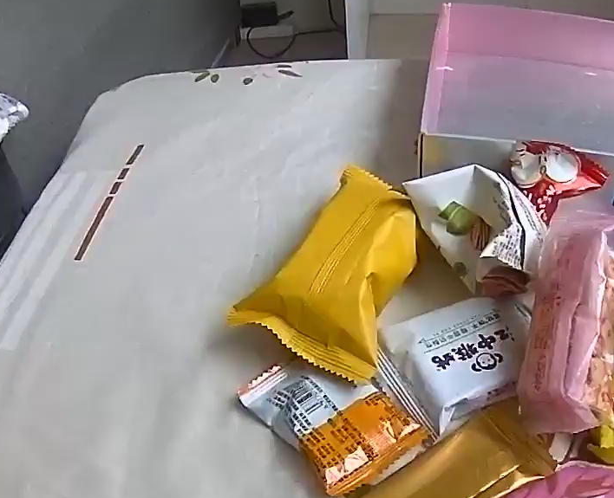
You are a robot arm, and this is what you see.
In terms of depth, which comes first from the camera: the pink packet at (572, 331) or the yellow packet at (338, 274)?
It's the pink packet.
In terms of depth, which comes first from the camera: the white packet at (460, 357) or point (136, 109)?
It's the white packet at (460, 357).
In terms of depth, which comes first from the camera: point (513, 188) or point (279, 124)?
It's point (513, 188).
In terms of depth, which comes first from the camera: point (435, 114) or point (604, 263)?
It's point (604, 263).
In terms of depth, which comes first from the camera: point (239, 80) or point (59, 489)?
It's point (59, 489).
